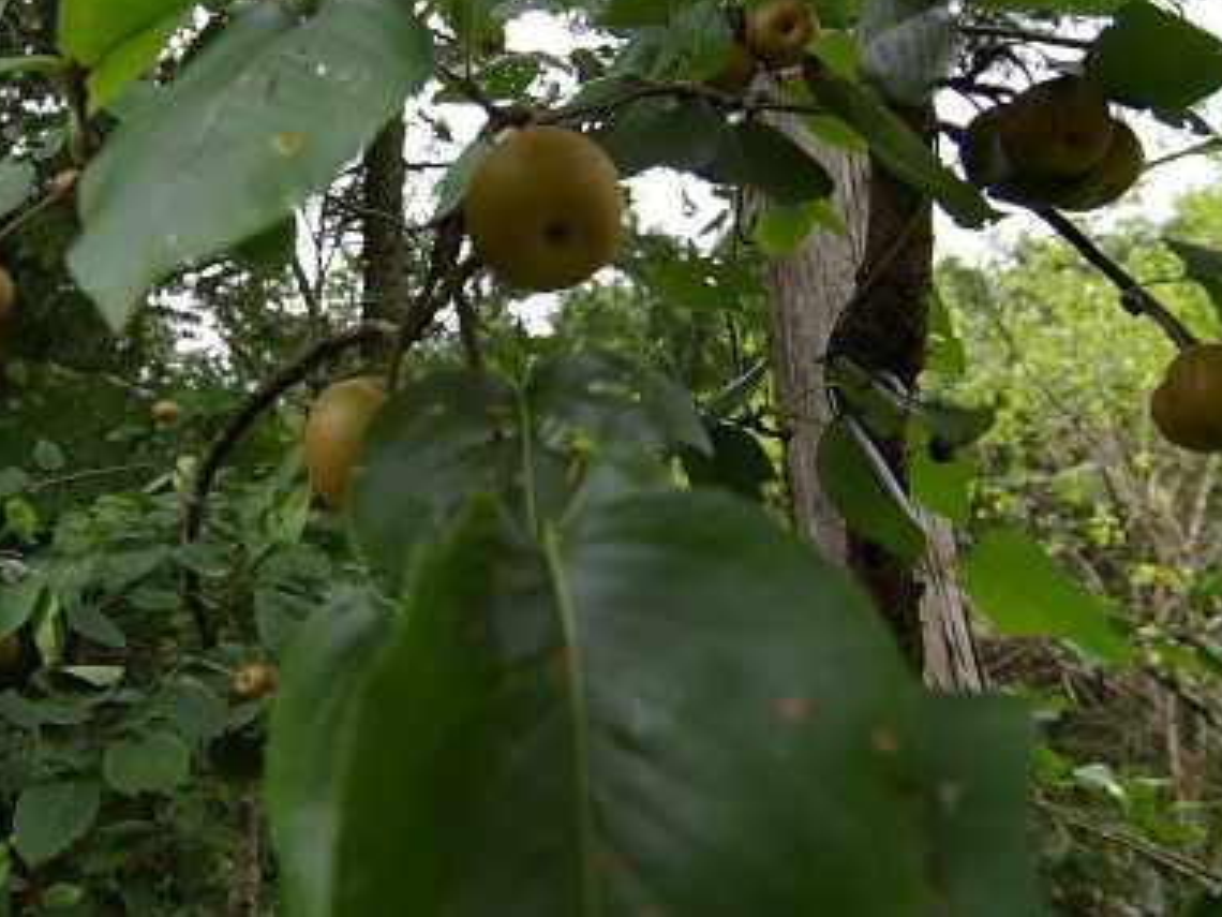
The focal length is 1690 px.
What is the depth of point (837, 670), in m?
0.244
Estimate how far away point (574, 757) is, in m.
0.244
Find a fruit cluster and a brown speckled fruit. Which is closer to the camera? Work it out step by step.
Fruit cluster: pixel (1053, 149), depth ≈ 44.3 cm
Brown speckled fruit: pixel (545, 207), depth ≈ 36.9 cm
Compare the depths: 36.9 < 44.3
Closer to the camera: brown speckled fruit
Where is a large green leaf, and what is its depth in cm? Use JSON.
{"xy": [242, 136], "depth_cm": 28.9}
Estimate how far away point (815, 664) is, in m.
0.245
